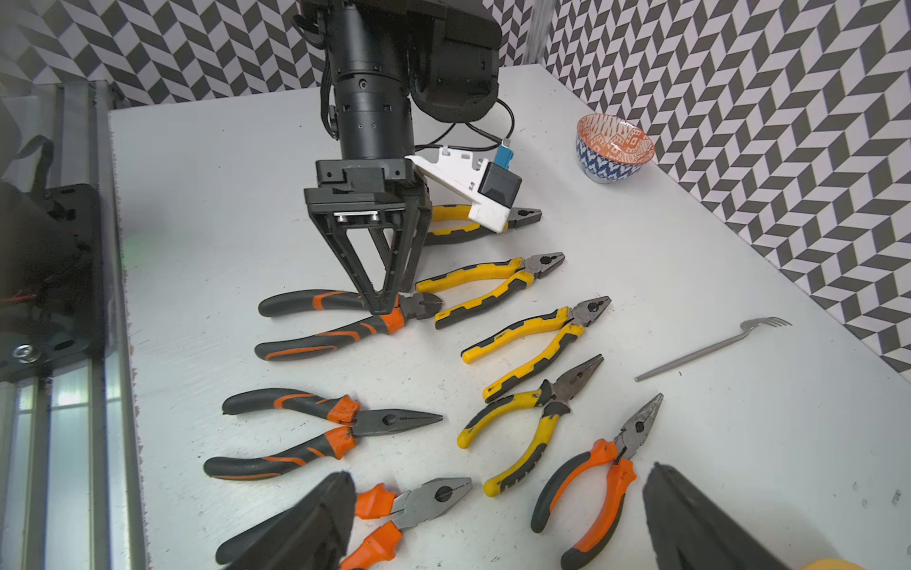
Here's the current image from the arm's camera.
- Switching this landscape shot to portrait by rotating it 90 degrees to the left, is the thin grey fork near <714, 348> above or below the orange cutting pliers near <370, 326>?
- Above.
- On which side should I place a label so it stays clear of the thin grey fork near <714, 348>, left or right?
- Left.
